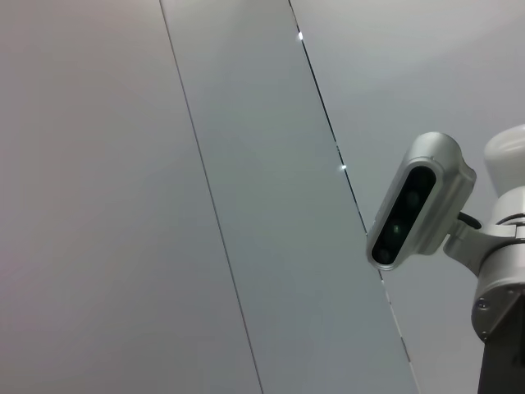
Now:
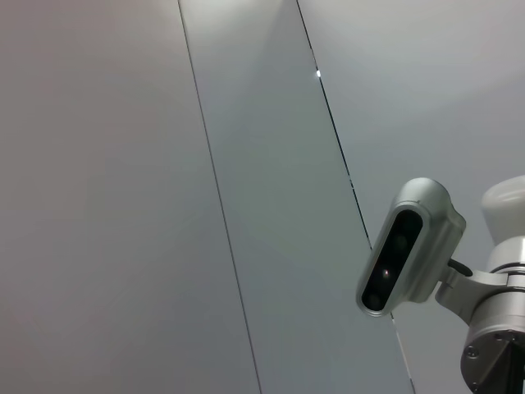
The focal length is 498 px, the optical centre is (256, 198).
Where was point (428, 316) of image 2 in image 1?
[419, 280]
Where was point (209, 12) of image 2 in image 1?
out of view
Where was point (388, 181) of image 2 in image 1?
[375, 146]
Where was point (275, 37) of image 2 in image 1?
out of view
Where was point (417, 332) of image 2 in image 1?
[409, 297]
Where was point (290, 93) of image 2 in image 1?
[272, 58]
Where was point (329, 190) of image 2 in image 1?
[315, 157]
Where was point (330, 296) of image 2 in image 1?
[320, 265]
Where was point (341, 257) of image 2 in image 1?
[330, 225]
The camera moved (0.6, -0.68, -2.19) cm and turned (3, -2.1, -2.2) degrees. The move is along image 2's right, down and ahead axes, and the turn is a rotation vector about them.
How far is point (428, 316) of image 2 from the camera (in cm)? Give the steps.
Match in image 1: (419, 280)
Lens distortion: small
With the camera's turn undone = (419, 280) rotated by (-3, 2.1, 2.2) degrees = (437, 315)
Shift in x = 437 - 428 = 9 px, too small to triangulate
Depth ~ 70.5 cm
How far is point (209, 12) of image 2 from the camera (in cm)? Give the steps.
Match in image 1: out of view, so can't triangulate
Depth ~ 92.0 cm
